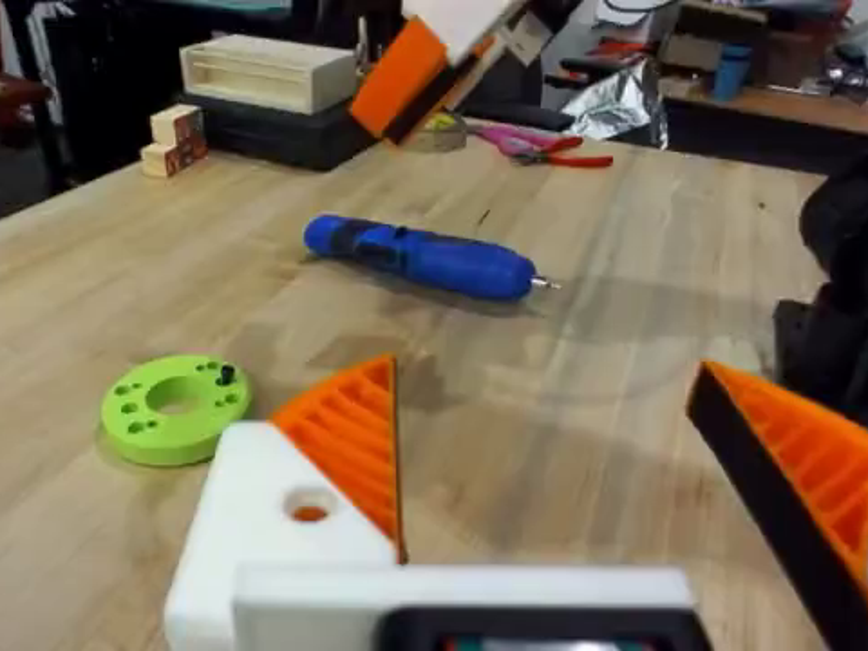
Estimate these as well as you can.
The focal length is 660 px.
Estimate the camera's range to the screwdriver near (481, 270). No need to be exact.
Maybe 52 centimeters.
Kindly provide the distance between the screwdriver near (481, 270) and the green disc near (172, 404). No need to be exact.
My estimate is 25 centimeters.
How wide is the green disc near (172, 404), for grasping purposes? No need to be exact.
That'd be about 8 centimeters.
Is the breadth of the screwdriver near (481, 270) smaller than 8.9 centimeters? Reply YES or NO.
YES
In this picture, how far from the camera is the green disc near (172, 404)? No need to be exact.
Approximately 42 centimeters.
